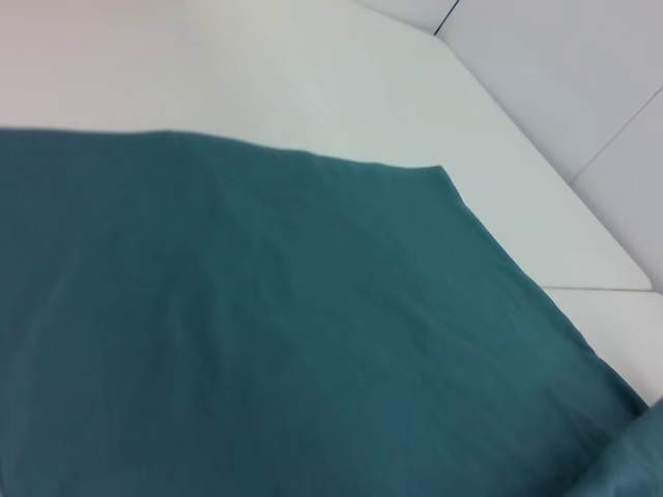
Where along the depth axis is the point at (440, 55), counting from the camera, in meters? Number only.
0.997
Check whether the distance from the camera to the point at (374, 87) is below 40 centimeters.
no
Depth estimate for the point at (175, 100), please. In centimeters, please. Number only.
50.8
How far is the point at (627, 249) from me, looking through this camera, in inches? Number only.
32.9
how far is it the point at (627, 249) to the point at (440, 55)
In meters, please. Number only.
0.407
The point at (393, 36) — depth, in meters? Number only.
0.938
